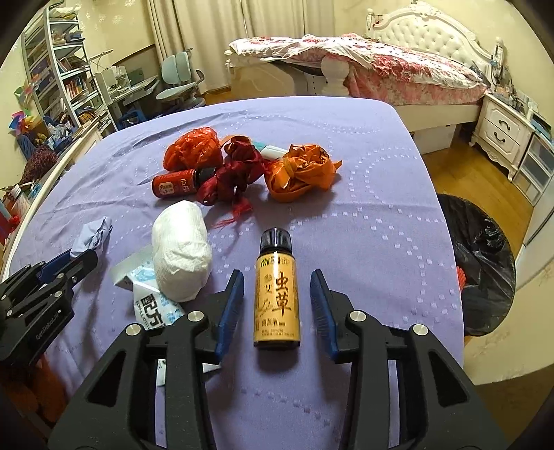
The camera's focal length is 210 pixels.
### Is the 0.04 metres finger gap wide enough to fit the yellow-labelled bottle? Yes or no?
Yes.

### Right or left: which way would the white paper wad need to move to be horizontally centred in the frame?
right

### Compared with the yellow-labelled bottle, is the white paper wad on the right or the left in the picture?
left

